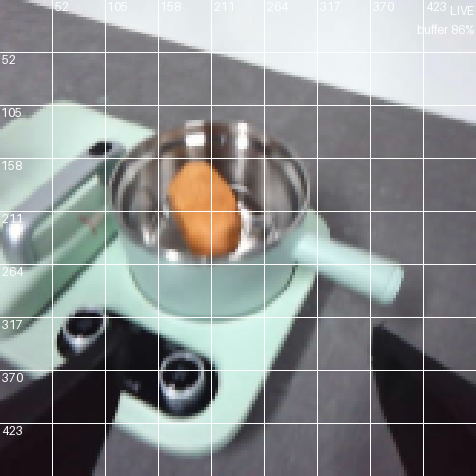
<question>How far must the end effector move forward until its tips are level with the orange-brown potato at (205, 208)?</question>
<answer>0.219 meters</answer>
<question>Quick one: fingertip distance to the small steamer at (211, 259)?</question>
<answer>0.186 meters</answer>
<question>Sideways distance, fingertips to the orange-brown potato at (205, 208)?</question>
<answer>0.033 meters to the left</answer>
